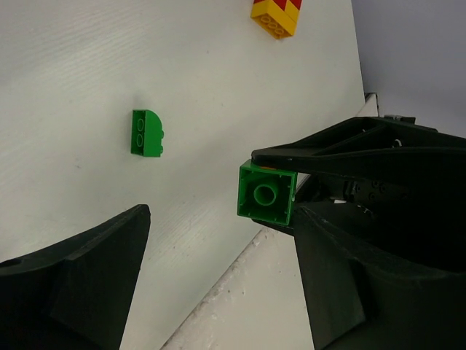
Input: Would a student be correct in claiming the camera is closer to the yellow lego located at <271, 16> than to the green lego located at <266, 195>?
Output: no
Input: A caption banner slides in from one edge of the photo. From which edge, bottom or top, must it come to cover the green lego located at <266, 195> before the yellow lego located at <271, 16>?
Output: bottom
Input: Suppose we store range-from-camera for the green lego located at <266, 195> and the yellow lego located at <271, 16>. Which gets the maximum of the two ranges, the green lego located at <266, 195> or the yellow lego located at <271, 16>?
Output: the yellow lego
